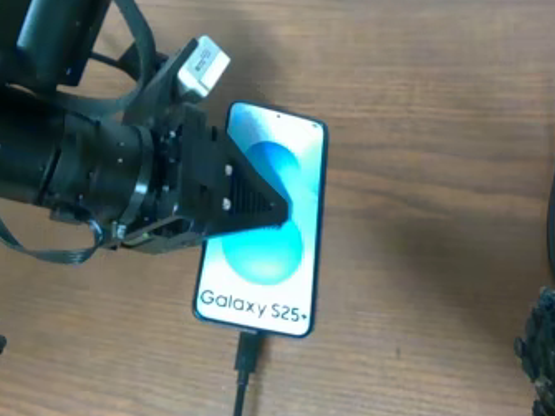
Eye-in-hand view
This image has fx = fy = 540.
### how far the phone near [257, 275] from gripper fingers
The fingertips are 25.2 centimeters from the phone near [257, 275].

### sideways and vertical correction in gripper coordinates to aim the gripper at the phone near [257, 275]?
The in-plane displacement from the gripper axis to the phone near [257, 275] amounts to 0.8 centimeters to the right and 14.0 centimeters down.

